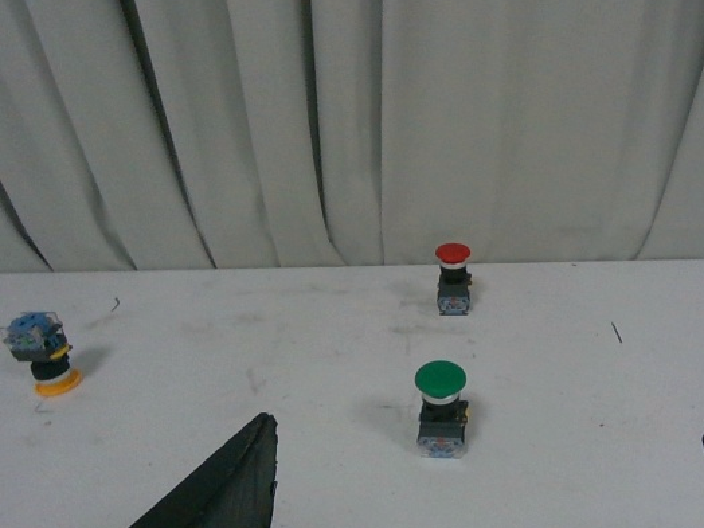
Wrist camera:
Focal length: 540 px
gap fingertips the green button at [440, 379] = 29.9 centimeters
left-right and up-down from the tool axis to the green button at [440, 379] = 0.2 centimeters to the left; 18.3 centimeters down
